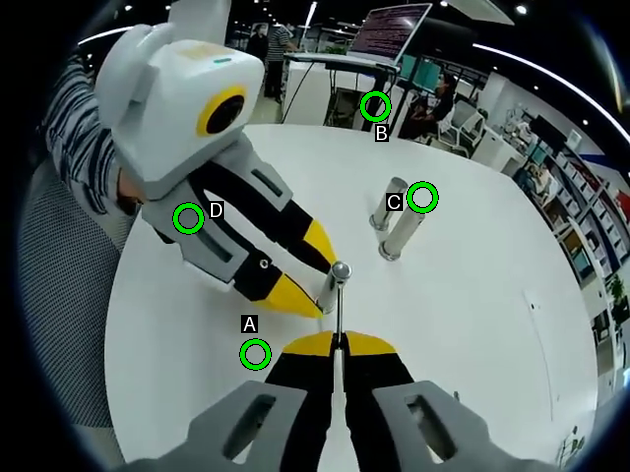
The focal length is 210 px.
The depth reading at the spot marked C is 31.4 cm.
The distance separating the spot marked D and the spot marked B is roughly 74.8 cm.
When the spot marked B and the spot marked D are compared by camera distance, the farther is the spot marked B.
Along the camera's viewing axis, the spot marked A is 13.7 cm out.
